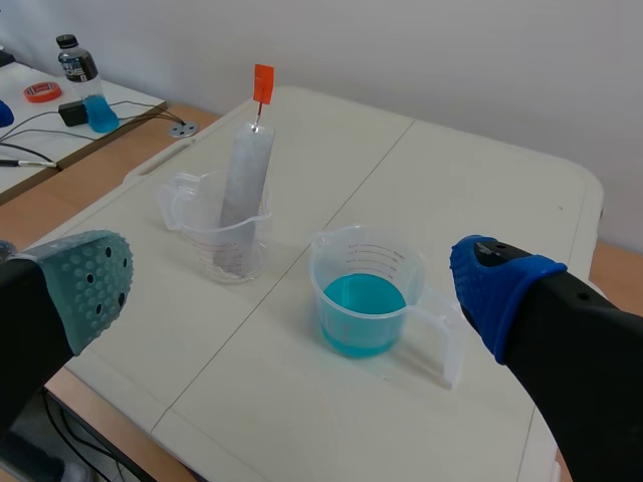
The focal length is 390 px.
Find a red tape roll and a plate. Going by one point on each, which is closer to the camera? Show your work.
Red tape roll: at (42, 92), depth ≈ 112.8 cm
Plate: at (245, 181), depth ≈ 39.0 cm
Depths: 39.0 < 112.8
Answer: plate
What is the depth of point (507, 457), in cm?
30.1
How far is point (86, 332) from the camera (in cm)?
9.3
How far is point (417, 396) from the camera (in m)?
0.334
